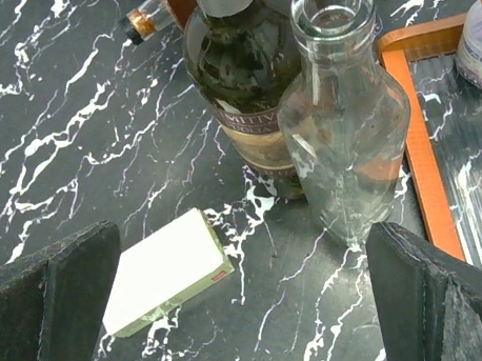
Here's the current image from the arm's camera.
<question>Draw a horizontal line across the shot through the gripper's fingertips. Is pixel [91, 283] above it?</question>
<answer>No</answer>
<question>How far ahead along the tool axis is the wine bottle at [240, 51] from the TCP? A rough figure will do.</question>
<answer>About 11 cm</answer>
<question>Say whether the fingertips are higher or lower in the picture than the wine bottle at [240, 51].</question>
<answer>Lower</answer>
